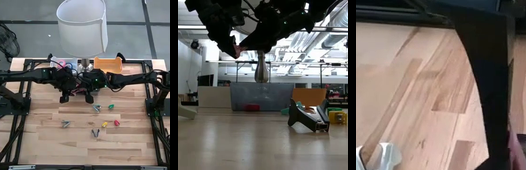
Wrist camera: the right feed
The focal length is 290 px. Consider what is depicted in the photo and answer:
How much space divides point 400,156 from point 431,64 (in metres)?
0.157

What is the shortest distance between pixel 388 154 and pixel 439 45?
0.213 metres

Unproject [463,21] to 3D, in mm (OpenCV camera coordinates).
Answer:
(8, -22, 102)

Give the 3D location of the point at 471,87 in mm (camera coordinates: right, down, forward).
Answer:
(41, 3, 391)

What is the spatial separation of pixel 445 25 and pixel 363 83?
0.540ft

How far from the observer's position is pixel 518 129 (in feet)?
1.069

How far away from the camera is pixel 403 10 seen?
533mm

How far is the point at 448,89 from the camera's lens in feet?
1.302

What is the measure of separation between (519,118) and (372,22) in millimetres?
328

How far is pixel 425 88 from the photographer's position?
1.332 feet

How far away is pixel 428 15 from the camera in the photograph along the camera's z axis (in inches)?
20.02

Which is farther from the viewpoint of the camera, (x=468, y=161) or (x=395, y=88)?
(x=395, y=88)

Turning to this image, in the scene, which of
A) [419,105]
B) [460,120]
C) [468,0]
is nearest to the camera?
[468,0]

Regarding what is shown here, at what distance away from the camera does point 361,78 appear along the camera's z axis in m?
0.442

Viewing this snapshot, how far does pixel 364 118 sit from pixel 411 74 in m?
0.090

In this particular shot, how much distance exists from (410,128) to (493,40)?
269 millimetres

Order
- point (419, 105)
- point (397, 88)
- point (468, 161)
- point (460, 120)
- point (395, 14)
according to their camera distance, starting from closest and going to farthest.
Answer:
point (468, 161) < point (460, 120) < point (419, 105) < point (397, 88) < point (395, 14)

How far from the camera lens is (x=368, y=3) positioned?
571mm

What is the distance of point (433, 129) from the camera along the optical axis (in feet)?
1.152

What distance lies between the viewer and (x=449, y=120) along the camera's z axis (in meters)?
0.357

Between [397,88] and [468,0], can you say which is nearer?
[468,0]

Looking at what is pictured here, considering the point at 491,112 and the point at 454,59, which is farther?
the point at 454,59

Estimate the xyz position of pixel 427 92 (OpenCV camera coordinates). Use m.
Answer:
(-0.016, 0.011, 0.398)
